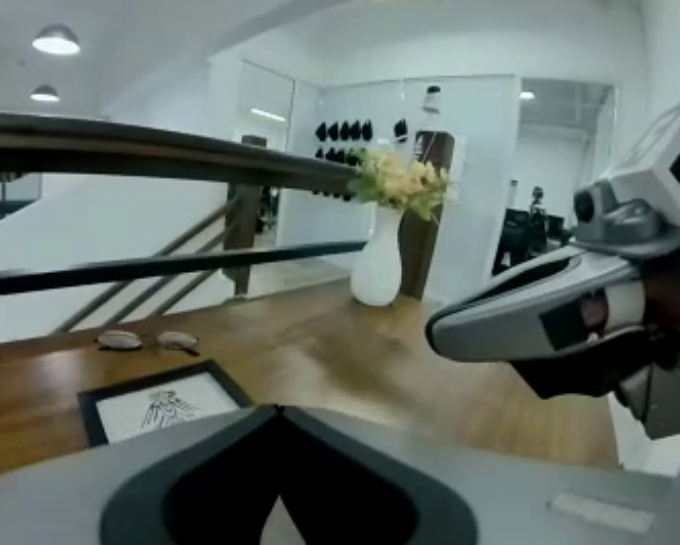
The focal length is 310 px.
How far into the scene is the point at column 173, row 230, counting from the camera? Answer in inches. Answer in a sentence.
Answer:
From the lens, the point at column 173, row 230 is about 77.1 inches away.
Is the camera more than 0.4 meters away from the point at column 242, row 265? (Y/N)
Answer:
Y.
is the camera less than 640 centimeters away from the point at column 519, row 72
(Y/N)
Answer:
Y.
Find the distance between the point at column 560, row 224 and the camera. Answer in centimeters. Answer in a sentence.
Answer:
Measured from the camera, the point at column 560, row 224 is 409.0 centimeters away.
